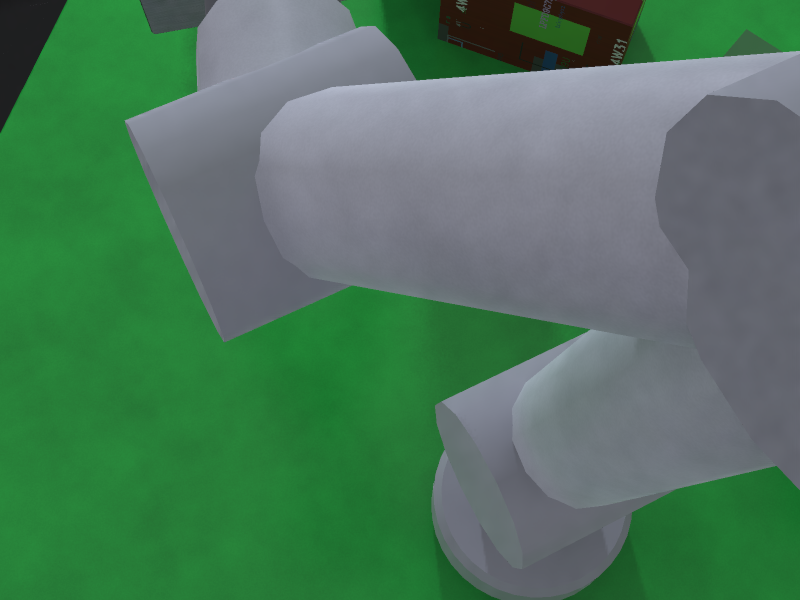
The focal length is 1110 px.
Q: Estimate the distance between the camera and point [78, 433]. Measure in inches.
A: Along the camera's viewing axis, point [78, 433] is 25.0 in out.
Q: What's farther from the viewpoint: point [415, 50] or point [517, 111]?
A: Of the pair point [415, 50] and point [517, 111], the one farther out is point [415, 50].
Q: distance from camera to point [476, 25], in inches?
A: The camera depth at point [476, 25] is 28.3 in.
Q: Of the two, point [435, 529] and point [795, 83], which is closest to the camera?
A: From the camera's viewpoint, the closer of point [435, 529] and point [795, 83] is point [795, 83].
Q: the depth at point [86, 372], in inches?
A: The image puts point [86, 372] at a depth of 25.6 in.
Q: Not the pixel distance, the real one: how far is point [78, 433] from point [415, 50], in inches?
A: In the real scene, point [78, 433] and point [415, 50] are separated by 13.0 in, point to point.
